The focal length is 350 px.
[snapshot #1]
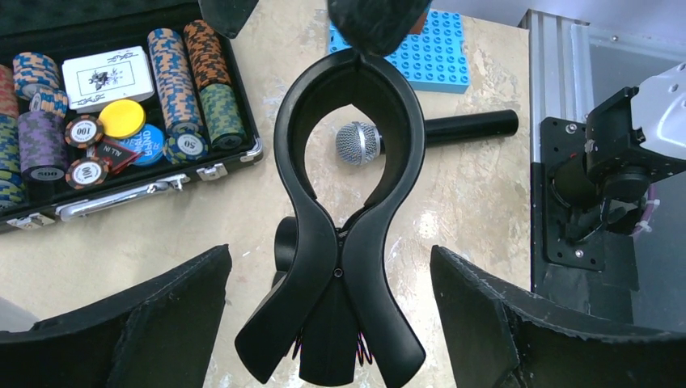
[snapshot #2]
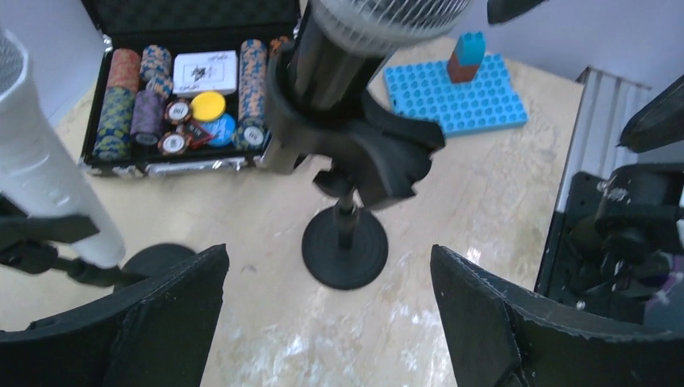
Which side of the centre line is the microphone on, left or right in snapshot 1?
right

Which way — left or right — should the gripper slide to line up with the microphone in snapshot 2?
left

